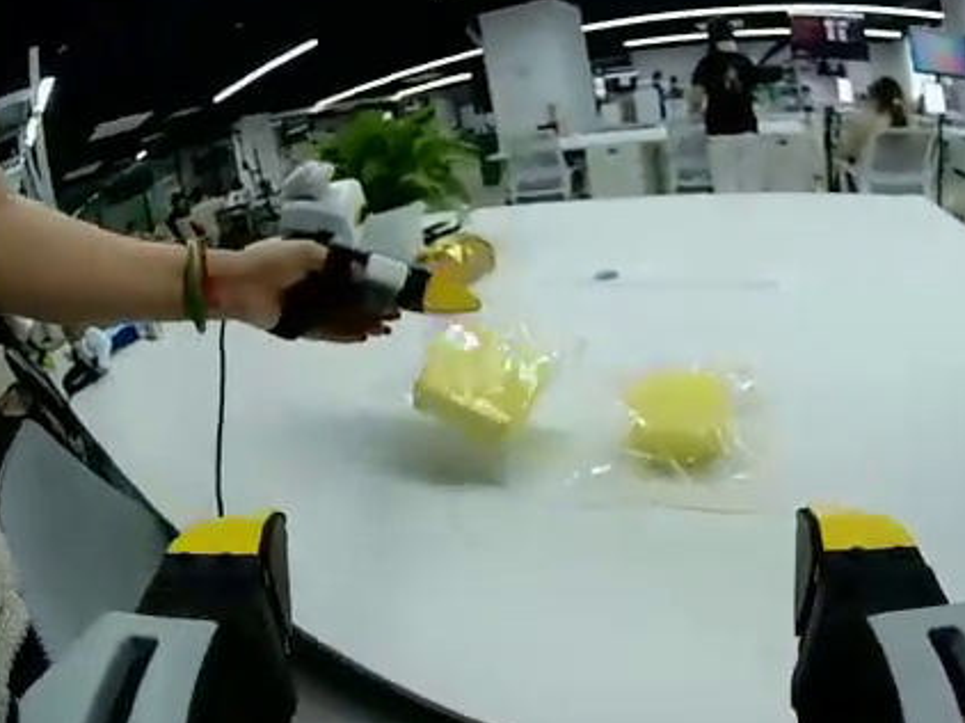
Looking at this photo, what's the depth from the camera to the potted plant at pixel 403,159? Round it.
Approx. 33 inches.
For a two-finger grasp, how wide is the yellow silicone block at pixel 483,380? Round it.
Approx. 4 inches.
